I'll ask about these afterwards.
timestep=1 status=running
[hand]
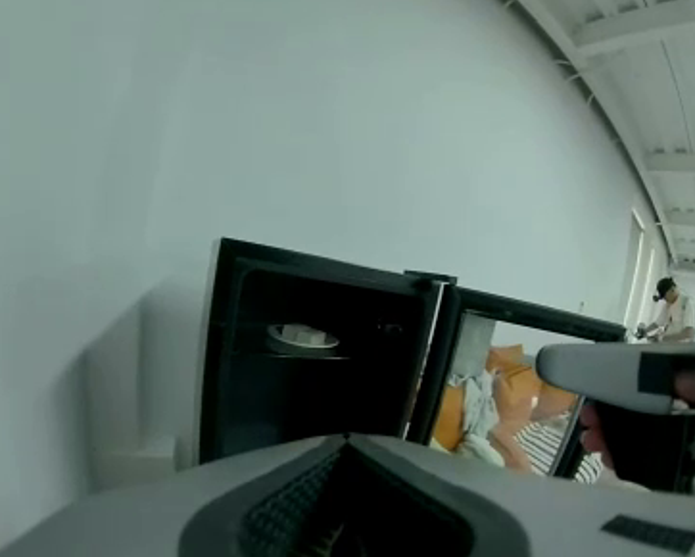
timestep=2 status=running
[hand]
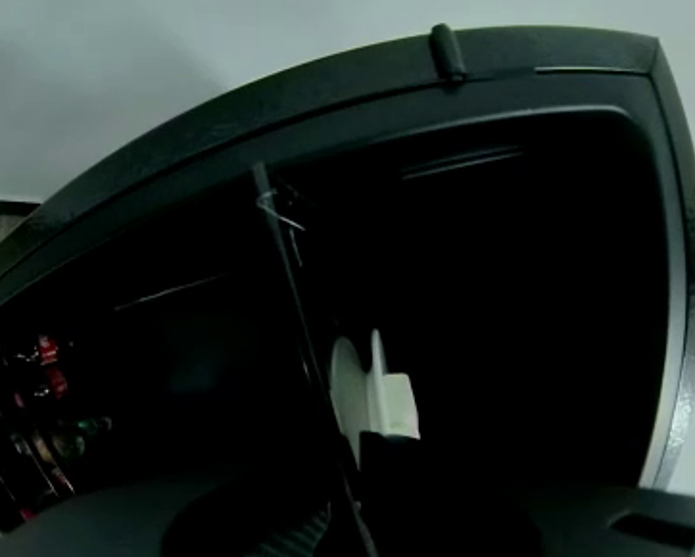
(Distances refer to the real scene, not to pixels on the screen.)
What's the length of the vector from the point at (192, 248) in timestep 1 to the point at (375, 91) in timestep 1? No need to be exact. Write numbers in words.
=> Eighty centimetres
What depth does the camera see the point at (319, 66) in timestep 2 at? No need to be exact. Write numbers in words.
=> Nine centimetres
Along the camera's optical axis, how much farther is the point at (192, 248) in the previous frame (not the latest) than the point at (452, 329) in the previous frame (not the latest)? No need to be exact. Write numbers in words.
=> Twenty-five centimetres
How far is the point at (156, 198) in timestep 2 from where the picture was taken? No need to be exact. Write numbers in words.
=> Ten centimetres
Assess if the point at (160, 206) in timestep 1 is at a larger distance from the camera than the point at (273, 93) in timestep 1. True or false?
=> False
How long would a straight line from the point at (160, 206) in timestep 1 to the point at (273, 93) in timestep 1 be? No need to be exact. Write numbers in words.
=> Forty-six centimetres
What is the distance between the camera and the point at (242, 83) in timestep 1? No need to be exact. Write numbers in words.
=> Seventy-three centimetres
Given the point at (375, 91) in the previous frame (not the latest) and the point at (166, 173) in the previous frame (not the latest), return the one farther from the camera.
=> The point at (375, 91) in the previous frame (not the latest)
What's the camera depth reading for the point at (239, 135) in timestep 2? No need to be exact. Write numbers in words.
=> Nine centimetres
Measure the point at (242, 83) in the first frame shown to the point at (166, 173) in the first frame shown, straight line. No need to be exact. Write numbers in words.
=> Thirty-four centimetres
